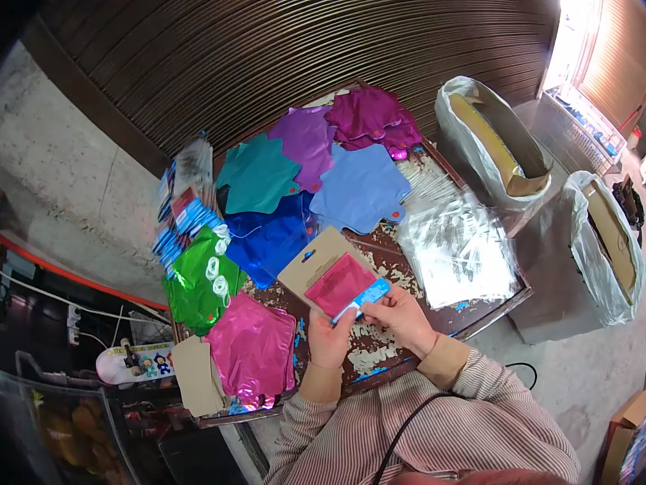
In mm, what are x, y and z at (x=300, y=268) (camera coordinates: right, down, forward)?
(-34, 38, 369)

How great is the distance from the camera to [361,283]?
0.391m

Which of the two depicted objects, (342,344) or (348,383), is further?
(348,383)

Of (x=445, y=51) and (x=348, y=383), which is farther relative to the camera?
(x=445, y=51)

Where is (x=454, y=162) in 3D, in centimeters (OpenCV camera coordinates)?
(49.6, -30.6, 81.5)

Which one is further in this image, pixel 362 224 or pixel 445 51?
pixel 445 51

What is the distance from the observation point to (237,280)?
595 mm

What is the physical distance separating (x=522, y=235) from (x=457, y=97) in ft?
1.810

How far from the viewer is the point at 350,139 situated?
639mm

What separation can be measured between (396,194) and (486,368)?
40.0cm

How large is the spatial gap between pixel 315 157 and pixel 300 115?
0.225 metres

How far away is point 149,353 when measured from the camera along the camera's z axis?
0.873m

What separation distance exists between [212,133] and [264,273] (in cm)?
59.4

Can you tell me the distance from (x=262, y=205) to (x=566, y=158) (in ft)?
5.899

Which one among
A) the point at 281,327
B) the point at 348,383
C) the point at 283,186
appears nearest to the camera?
the point at 348,383

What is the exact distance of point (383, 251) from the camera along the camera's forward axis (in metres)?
0.514

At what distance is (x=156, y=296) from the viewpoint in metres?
0.909

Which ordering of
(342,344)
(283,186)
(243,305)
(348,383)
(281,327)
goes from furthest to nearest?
(283,186), (243,305), (281,327), (348,383), (342,344)

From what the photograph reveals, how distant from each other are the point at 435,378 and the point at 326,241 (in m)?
0.302

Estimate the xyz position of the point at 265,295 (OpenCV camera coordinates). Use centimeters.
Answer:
(-13.2, 12.1, 55.4)

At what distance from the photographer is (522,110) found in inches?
49.92

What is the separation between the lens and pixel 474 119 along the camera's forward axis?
0.651m

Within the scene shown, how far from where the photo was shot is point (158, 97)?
563 mm
